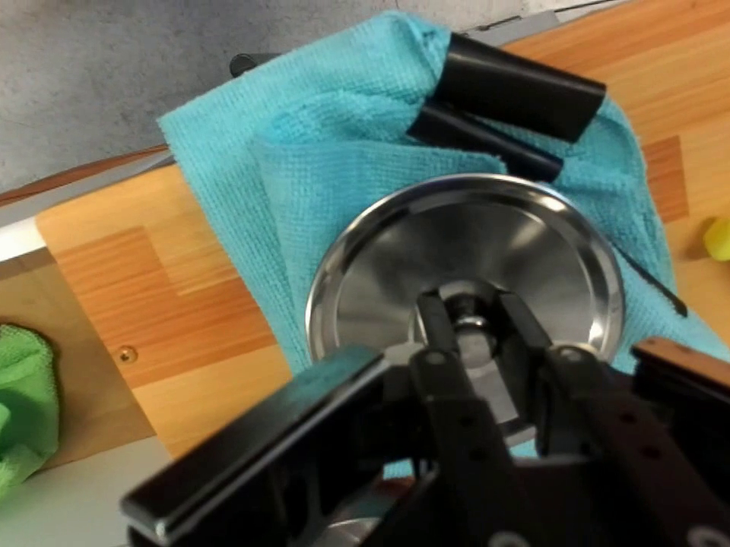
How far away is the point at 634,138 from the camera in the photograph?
0.179m

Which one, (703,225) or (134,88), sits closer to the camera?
(703,225)

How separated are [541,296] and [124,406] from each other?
0.921ft

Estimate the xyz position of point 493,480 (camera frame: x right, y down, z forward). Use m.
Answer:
(0.020, 0.032, 0.086)

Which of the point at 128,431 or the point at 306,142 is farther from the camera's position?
the point at 128,431

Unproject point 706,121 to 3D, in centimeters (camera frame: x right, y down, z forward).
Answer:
(11.6, -5.1, 18.6)

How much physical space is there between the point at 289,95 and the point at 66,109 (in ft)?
2.325

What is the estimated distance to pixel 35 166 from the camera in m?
0.791

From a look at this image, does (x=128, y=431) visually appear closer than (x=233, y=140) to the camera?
No

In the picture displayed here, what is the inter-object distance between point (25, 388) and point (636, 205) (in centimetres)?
33.1

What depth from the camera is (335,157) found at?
0.174 m

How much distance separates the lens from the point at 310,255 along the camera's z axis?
0.186m

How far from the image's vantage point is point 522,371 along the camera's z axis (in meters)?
0.140

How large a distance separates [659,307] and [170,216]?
0.575ft

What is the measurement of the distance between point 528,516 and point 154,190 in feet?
0.564

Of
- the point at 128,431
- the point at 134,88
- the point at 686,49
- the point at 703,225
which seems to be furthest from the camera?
the point at 134,88

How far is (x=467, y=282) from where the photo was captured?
0.563 feet

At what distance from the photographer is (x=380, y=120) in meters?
0.177

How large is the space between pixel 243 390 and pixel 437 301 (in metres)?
0.111

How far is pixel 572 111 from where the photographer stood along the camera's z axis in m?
0.168

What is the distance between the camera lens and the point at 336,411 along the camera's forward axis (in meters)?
0.109

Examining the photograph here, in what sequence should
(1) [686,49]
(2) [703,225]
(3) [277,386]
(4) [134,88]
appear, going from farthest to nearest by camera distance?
1. (4) [134,88]
2. (3) [277,386]
3. (2) [703,225]
4. (1) [686,49]

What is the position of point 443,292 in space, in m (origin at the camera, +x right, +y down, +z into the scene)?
(0.024, 0.006, 0.168)
